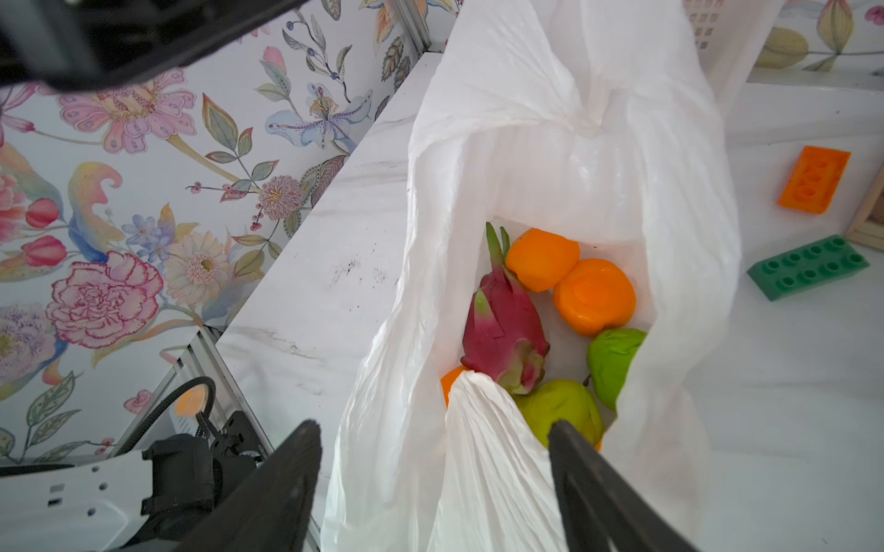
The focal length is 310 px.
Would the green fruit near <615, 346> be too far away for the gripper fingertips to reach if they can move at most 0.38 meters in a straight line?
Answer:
No.
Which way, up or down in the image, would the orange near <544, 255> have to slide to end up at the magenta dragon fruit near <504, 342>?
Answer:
down
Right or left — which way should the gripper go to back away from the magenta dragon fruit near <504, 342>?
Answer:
left
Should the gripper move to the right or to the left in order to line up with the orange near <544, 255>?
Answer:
right
